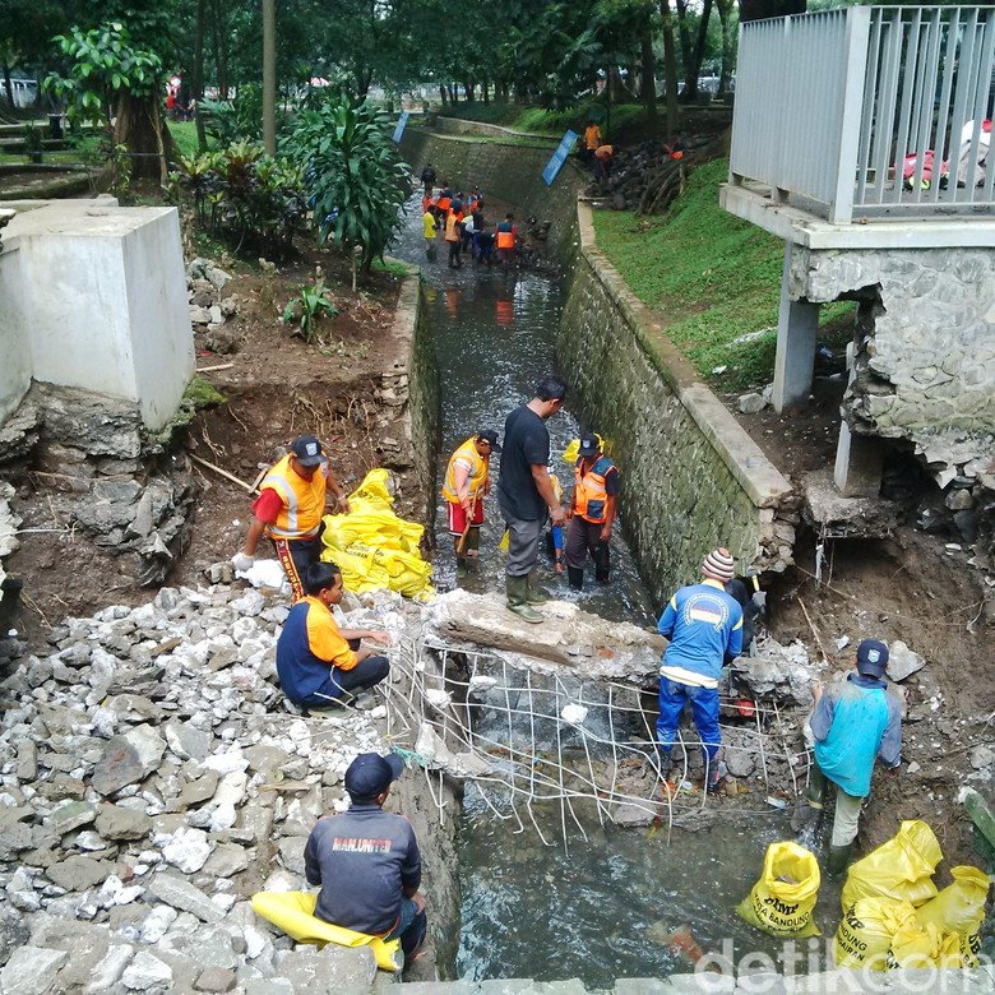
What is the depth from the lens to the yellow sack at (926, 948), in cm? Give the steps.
Opposite edges: (887, 954), (964, 954)
Actual span parallel to the image plane ≈ 38.1 cm
Span in pixels = 964 − 887 = 77 px
Focal length ≈ 1000 px
Depth = focal length × actual span ÷ span in pixels = 1000 × 38.1 ÷ 77 = 494.8 cm
